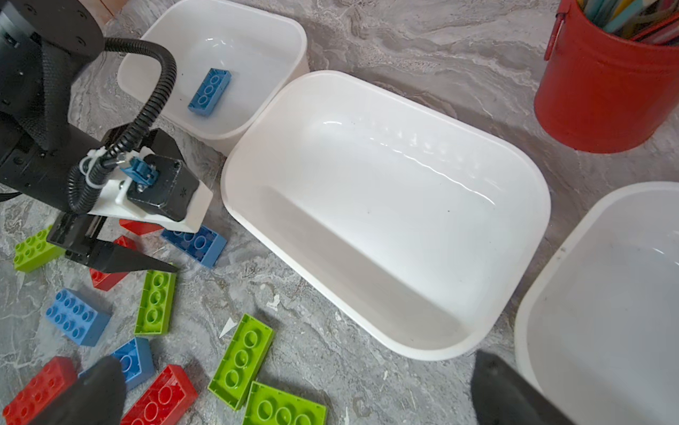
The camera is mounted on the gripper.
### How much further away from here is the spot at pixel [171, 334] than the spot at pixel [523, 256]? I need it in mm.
103 mm

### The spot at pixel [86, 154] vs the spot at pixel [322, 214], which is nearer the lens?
the spot at pixel [86, 154]

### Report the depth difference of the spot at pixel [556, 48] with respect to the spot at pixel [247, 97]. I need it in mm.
-151 mm

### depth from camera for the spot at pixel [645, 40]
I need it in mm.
235 mm

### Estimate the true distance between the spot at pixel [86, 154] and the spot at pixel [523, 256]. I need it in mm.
303 mm

